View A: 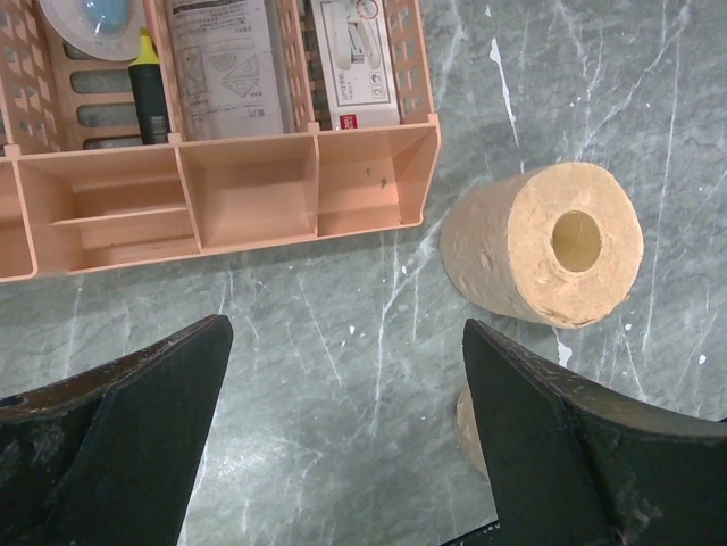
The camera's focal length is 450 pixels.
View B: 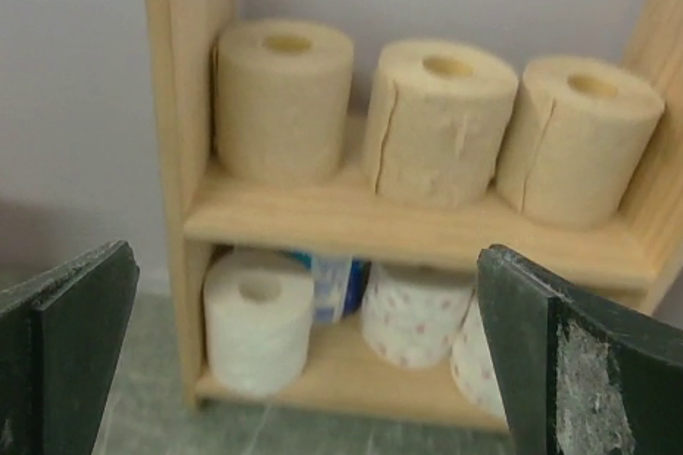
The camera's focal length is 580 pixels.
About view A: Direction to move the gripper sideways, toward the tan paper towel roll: right.
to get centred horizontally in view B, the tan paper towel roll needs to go left.
